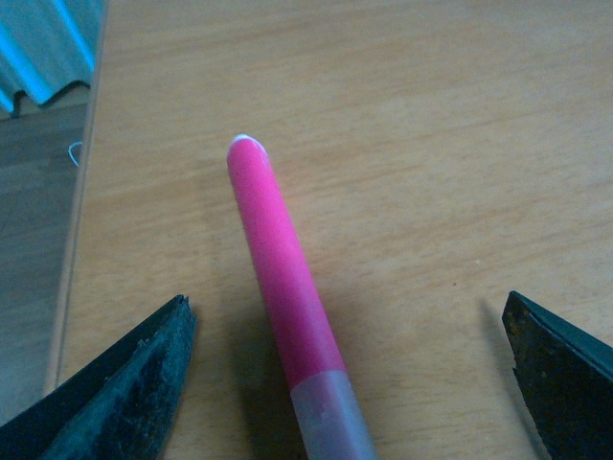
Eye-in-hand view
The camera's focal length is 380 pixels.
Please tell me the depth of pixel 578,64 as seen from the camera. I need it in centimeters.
About 18.3 cm
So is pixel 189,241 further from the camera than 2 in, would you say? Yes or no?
Yes
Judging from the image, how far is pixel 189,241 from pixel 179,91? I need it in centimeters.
About 9.1 cm
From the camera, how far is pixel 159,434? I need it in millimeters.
About 84 mm
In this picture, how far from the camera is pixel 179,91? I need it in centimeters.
About 18.1 cm
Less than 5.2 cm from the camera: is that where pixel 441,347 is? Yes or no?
No
